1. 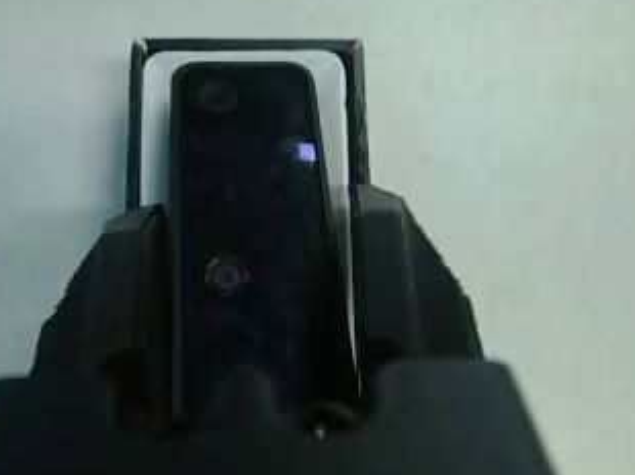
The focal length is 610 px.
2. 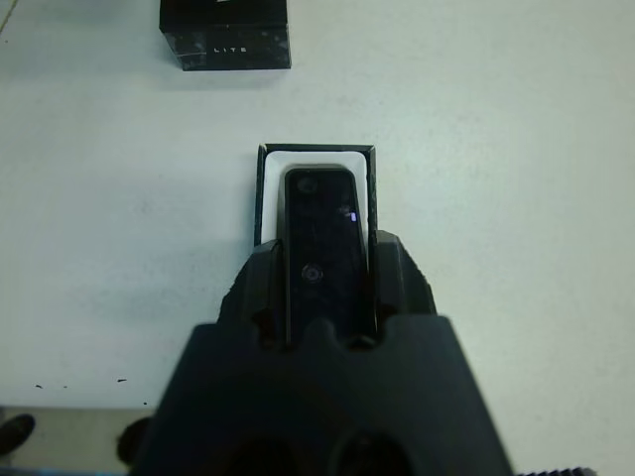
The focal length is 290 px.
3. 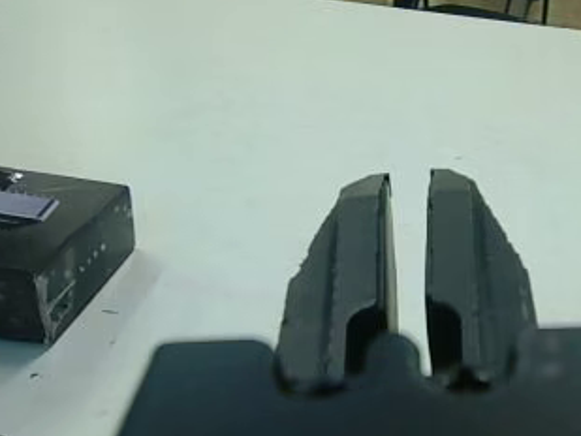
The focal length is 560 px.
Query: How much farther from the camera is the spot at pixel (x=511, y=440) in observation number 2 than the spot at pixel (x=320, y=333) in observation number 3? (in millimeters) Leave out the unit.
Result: 63
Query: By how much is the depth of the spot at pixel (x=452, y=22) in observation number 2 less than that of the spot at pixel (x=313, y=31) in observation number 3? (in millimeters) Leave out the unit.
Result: 356
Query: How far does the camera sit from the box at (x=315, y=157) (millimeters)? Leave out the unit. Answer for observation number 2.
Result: 121
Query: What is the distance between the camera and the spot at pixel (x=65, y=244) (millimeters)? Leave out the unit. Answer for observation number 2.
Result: 137
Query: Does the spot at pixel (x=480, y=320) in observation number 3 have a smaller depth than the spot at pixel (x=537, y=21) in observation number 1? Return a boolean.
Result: True
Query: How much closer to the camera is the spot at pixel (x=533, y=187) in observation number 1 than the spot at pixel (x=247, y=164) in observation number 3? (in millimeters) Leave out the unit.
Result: 126
